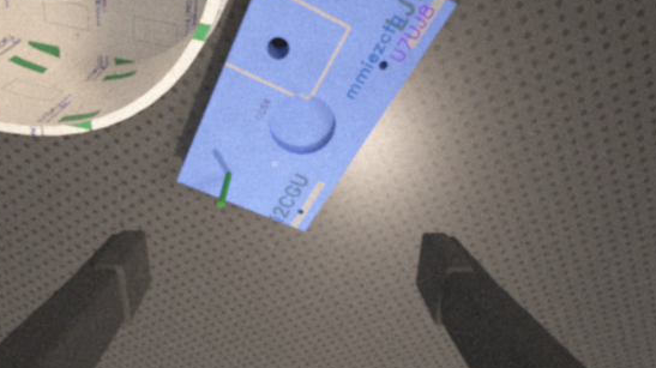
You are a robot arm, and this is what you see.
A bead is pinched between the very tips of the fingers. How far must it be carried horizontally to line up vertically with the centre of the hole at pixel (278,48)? approx. 3 cm
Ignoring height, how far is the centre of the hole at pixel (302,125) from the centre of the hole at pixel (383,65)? approx. 6 cm
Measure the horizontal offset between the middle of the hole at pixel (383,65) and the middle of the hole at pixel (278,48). approx. 7 cm
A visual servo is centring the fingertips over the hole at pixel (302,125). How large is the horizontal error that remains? approx. 2 cm
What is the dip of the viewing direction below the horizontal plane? approx. 56°
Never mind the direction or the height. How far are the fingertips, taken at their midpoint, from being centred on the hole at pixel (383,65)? approx. 6 cm
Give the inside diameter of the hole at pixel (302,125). approx. 4 cm
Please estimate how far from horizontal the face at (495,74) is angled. approx. 0°
